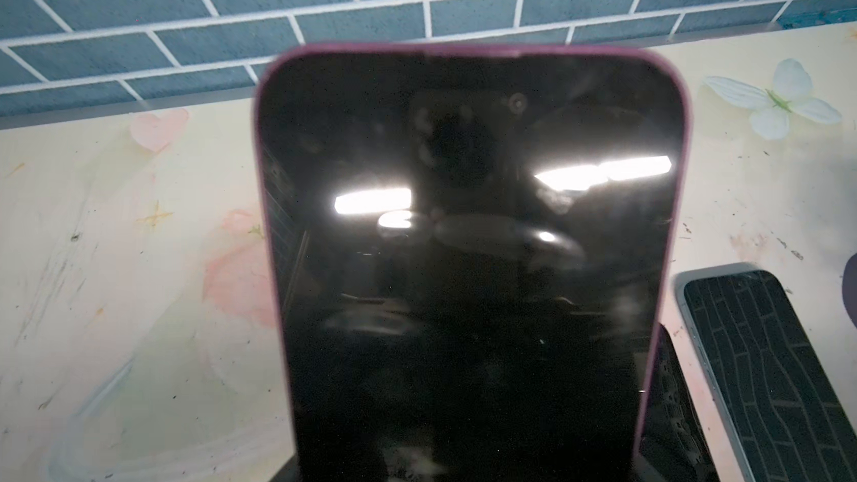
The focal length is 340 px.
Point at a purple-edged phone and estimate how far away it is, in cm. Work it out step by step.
Pixel: (472, 177)
Opposite edges: (276, 282), (660, 284)
Span in pixels = √((660 - 276)² + (284 - 282)²) = 384 px
Actual span ≈ 7.0 cm
Depth = focal length × actual span / span in pixels = 340 × 7.0 / 384 = 6.2 cm
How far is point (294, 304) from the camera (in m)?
0.062
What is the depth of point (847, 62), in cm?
34.8
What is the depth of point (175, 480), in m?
0.211
